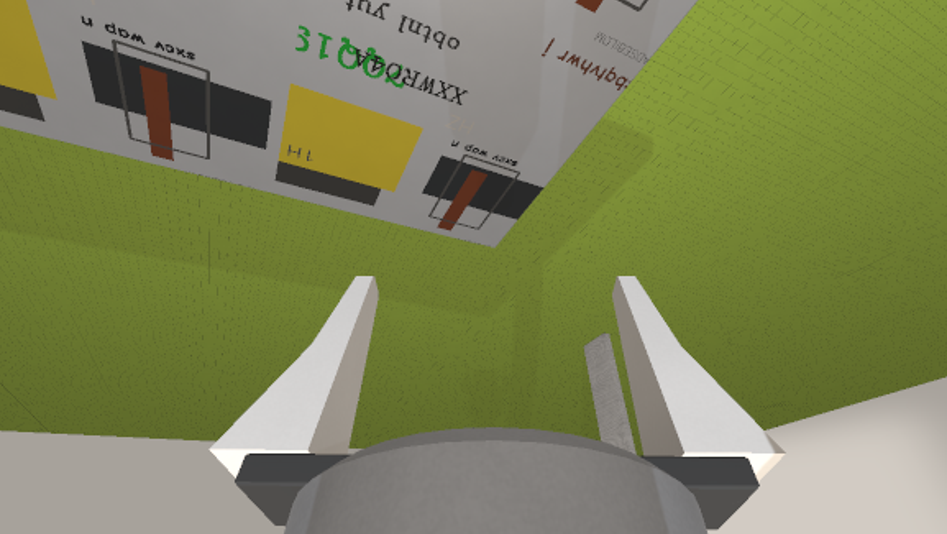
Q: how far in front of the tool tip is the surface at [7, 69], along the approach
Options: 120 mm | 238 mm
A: 238 mm
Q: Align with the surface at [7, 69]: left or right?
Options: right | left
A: left
